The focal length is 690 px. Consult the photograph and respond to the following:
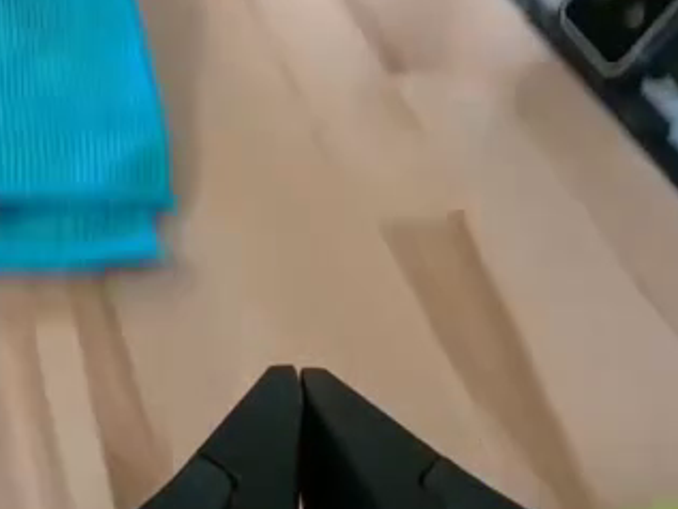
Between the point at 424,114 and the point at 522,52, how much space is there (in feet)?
0.265

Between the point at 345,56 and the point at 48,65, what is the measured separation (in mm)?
111

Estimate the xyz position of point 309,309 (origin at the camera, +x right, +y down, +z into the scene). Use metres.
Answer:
(-0.009, 0.015, 0.185)

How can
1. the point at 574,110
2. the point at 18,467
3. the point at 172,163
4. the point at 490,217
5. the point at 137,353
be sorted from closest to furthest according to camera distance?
the point at 18,467
the point at 137,353
the point at 172,163
the point at 490,217
the point at 574,110

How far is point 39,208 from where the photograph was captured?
0.175 meters

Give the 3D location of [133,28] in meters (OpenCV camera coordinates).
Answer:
(-0.069, -0.076, 0.228)

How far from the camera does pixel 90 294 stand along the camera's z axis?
0.165 m

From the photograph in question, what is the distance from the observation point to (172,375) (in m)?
0.159

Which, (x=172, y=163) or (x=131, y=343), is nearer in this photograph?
(x=131, y=343)

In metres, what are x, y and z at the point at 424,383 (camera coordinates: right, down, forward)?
(0.022, 0.034, 0.183)

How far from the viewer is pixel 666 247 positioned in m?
0.256

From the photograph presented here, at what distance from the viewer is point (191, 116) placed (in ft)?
0.715

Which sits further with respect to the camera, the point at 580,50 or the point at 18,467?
the point at 580,50

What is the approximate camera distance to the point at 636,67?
295 mm

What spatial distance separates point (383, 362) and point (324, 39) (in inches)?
5.59

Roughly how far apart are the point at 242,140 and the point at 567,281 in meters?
0.111

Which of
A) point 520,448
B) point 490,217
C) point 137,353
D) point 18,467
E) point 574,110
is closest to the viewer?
point 18,467

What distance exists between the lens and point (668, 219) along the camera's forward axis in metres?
0.267

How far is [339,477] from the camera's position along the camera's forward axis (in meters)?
0.077

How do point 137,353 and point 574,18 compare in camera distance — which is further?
point 574,18

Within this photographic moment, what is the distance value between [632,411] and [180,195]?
0.458 feet

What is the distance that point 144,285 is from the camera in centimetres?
17.2

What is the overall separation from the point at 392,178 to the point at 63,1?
12.8cm
